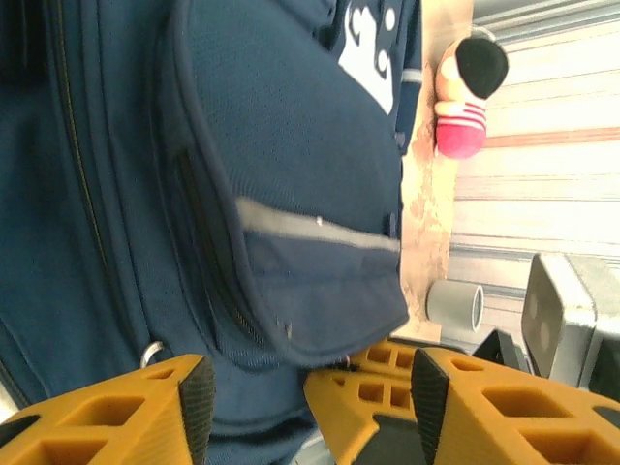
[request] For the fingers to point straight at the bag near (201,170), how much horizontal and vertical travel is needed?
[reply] 3.3 cm left, then 3.8 cm up
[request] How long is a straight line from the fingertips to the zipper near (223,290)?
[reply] 4.7 cm
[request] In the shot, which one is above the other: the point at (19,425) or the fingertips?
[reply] the fingertips
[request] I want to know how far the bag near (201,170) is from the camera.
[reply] 11.4 cm
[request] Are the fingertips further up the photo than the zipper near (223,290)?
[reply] no
